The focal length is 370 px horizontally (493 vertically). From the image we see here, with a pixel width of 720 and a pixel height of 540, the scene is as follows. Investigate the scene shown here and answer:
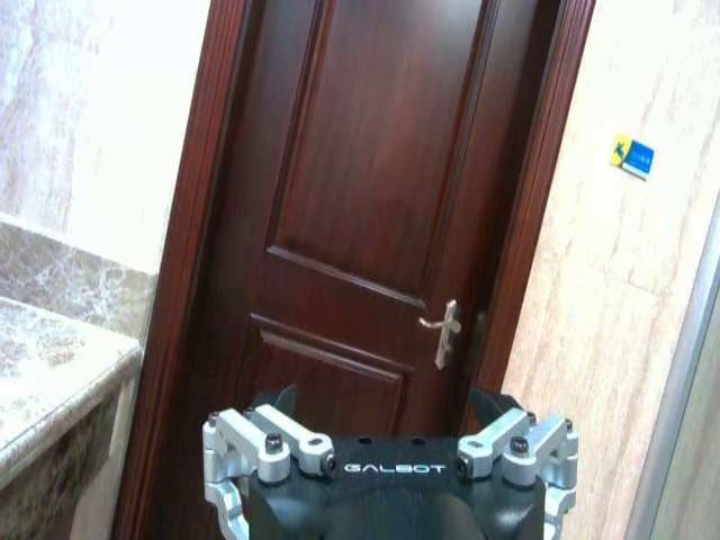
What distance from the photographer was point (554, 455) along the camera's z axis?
147mm

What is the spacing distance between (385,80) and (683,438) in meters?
1.03

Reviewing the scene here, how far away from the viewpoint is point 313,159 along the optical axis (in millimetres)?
886

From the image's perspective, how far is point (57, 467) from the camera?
22.12 inches

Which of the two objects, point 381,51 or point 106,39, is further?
point 381,51

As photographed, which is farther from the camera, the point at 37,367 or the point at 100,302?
the point at 100,302

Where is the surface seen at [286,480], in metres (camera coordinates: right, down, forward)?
(-0.027, 0.053, 0.125)

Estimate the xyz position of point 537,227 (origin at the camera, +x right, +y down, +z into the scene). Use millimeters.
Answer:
(413, -81, 870)

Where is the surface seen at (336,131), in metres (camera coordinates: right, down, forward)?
(-0.065, -0.260, 0.891)

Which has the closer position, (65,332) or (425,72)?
(65,332)

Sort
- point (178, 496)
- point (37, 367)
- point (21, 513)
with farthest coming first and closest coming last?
point (178, 496) > point (37, 367) > point (21, 513)

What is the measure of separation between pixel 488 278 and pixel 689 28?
68.9 cm

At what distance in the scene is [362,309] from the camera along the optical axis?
0.93 metres

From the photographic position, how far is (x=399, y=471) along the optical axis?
0.13 meters

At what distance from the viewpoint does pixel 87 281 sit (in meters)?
0.71

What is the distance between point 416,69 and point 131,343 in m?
0.79

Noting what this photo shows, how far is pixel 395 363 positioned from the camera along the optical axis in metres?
0.95

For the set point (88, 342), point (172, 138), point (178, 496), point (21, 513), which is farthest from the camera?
point (178, 496)

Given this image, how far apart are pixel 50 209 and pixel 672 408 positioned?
58.22 inches

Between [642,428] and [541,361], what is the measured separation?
1.117 feet

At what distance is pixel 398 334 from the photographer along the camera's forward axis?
0.94 meters

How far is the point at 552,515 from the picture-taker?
13.9 centimetres

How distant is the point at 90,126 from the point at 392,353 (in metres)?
0.74
